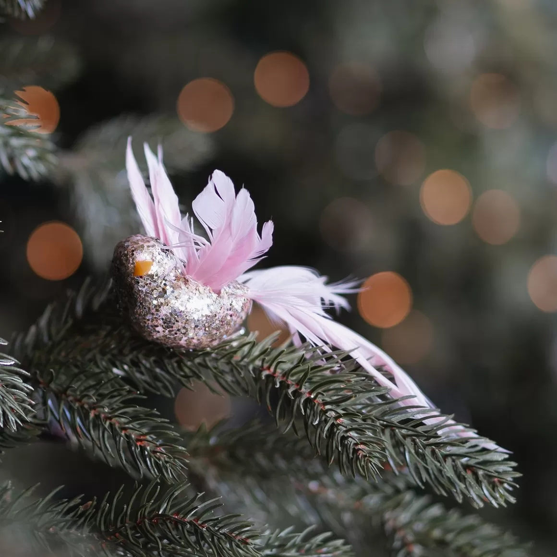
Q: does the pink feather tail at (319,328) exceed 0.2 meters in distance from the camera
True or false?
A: true
